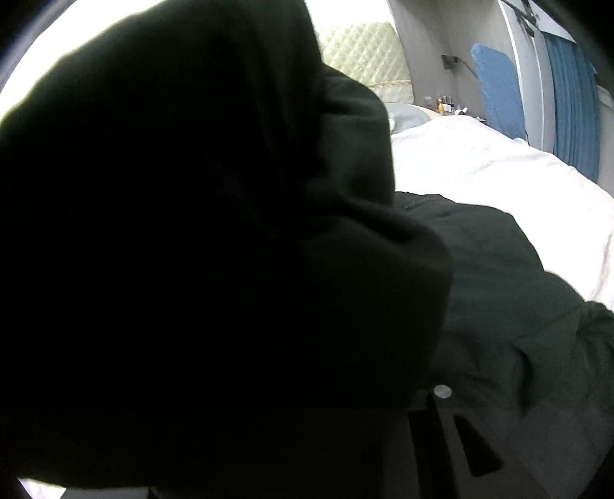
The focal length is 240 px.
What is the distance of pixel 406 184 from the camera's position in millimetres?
357

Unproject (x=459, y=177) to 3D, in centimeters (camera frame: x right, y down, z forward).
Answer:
(27.8, -16.3, 33.2)

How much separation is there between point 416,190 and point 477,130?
1.427 feet

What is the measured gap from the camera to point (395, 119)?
0.580 m

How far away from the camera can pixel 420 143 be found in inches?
17.73

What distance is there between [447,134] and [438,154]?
145 millimetres

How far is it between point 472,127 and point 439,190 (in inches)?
16.88

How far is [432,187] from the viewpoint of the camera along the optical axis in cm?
33.2

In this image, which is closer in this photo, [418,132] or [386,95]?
[418,132]

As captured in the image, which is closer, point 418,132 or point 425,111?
point 418,132

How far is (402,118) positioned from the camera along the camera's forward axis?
1.891 ft

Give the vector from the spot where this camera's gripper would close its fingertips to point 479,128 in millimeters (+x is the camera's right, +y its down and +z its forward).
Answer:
(525, -456, 335)

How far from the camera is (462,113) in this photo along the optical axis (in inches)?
33.71

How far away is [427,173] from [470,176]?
8.6 cm

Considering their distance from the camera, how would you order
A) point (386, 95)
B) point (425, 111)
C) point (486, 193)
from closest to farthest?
point (486, 193)
point (425, 111)
point (386, 95)

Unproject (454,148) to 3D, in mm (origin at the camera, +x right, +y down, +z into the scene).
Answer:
(338, -268, 400)

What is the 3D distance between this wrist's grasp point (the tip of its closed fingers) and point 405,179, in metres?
0.355

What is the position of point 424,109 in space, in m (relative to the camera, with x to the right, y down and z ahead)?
(0.426, -0.559, 0.614)

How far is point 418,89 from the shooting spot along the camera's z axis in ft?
2.599

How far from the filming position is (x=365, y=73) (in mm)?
691

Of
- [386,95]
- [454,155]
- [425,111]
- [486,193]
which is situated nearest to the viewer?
[486,193]

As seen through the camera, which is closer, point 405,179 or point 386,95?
point 405,179

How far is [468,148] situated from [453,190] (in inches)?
8.32

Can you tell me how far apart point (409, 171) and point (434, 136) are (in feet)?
0.737

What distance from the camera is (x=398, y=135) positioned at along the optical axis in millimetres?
519
